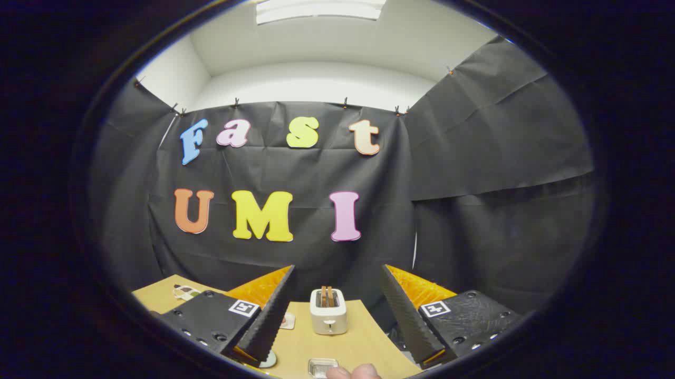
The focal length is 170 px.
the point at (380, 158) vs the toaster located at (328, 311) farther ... point at (380, 158)
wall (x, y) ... (474, 210)
